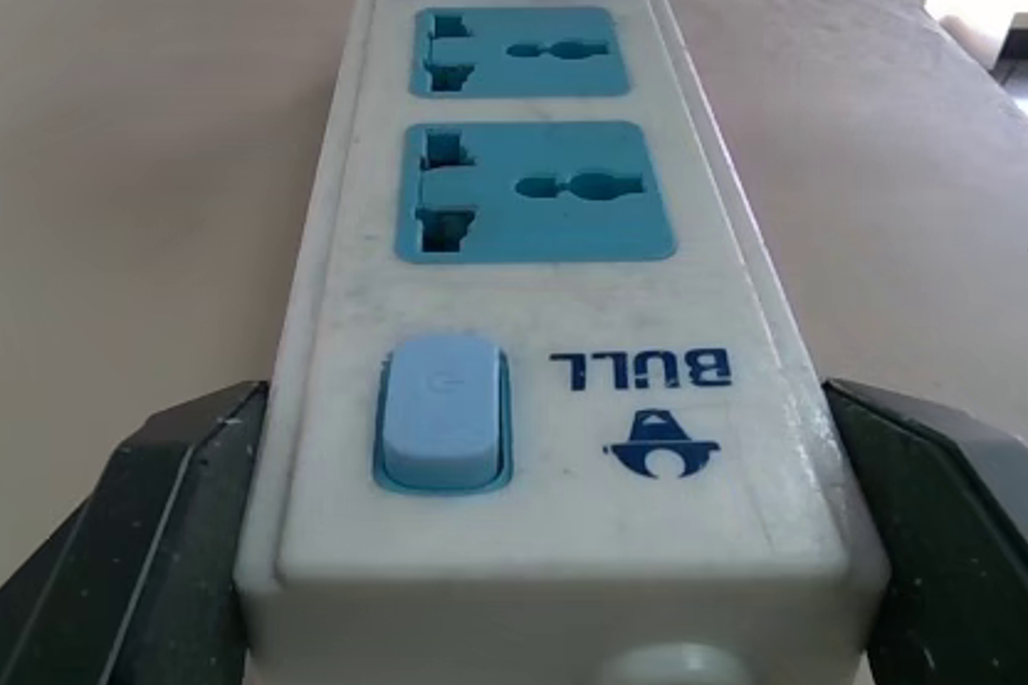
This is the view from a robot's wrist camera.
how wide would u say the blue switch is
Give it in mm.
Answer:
~12 mm
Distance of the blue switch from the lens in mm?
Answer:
~92 mm
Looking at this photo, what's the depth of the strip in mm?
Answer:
~101 mm
